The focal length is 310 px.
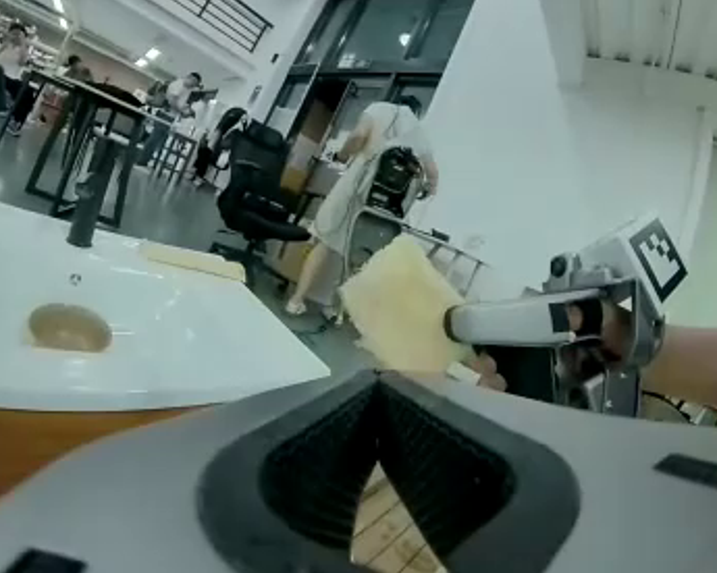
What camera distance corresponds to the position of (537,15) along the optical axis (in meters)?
1.980

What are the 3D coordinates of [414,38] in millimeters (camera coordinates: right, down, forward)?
(705, -3166, 3194)

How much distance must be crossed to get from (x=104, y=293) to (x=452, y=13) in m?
4.616

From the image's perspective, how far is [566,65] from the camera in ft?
5.455

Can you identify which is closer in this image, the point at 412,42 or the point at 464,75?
the point at 464,75

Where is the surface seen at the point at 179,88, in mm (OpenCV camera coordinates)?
(-2723, -2806, 3715)

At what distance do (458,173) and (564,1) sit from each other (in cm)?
154.1

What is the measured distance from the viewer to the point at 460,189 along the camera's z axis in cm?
245.4

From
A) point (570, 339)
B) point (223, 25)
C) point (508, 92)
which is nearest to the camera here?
point (570, 339)

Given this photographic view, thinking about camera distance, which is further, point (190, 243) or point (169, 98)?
point (169, 98)

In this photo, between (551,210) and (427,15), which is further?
(427,15)

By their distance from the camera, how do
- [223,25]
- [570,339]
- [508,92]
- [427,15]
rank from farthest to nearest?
[223,25], [427,15], [508,92], [570,339]

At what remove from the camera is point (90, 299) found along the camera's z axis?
1.340ft

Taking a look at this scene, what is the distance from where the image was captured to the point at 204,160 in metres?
4.906

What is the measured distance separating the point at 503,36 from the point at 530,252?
2139mm

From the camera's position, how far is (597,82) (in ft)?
5.652

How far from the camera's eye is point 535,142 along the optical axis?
207.2 cm

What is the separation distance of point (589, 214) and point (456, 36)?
2.806 meters

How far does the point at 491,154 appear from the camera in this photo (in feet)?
7.527

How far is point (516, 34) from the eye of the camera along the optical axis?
2122mm

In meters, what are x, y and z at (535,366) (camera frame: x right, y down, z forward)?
(0.132, 0.065, 0.220)

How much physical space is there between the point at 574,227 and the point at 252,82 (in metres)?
5.725

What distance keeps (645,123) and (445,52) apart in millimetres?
2466
